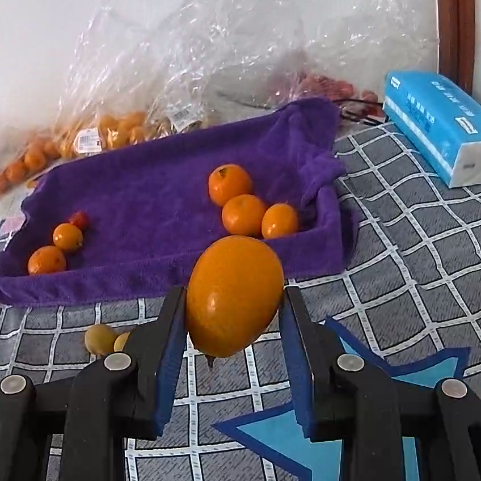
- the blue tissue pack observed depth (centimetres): 26.7
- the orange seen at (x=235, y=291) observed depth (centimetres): 10.5
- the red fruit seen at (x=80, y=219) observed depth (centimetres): 35.9
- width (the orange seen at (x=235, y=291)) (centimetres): 3.0
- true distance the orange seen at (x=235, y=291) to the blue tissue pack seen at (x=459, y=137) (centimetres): 27.6
